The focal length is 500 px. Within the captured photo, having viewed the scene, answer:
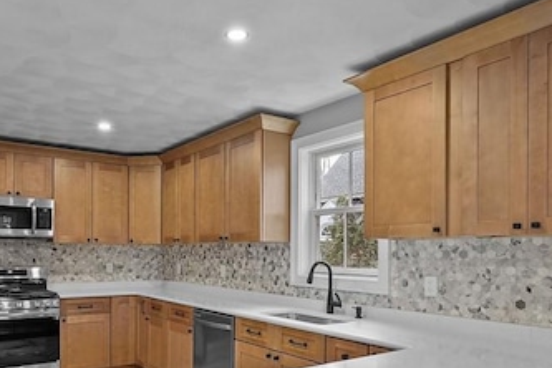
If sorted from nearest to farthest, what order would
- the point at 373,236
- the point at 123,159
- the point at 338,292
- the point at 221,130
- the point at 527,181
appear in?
the point at 527,181 < the point at 373,236 < the point at 338,292 < the point at 221,130 < the point at 123,159

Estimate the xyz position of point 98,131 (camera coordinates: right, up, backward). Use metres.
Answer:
(-1.67, 0.48, -4.59)

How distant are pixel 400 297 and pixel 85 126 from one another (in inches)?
119

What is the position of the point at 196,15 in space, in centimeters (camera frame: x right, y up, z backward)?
(-39, 79, -245)

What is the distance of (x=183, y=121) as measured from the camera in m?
4.34

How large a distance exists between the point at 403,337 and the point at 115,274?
13.0ft

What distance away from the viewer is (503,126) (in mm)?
2535

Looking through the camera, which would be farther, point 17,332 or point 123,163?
point 123,163

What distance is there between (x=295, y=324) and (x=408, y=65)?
1640mm

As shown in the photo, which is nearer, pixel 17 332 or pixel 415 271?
pixel 415 271

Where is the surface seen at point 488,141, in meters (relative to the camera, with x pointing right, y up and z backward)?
(1.01, 0.19, -2.58)

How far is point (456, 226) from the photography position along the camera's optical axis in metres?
2.67

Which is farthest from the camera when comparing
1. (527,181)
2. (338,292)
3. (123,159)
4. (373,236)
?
(123,159)

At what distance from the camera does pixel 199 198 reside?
4853 millimetres

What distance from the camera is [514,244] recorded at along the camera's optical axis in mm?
2762

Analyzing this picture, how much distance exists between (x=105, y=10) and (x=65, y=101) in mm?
1576

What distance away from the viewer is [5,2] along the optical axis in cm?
223

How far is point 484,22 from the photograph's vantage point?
2613 millimetres

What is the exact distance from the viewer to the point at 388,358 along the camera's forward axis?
2.14 metres

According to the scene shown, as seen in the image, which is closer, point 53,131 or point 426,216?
point 426,216

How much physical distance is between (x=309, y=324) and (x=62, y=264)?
134 inches

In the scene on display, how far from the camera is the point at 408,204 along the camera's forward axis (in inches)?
114

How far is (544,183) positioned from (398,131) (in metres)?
0.86
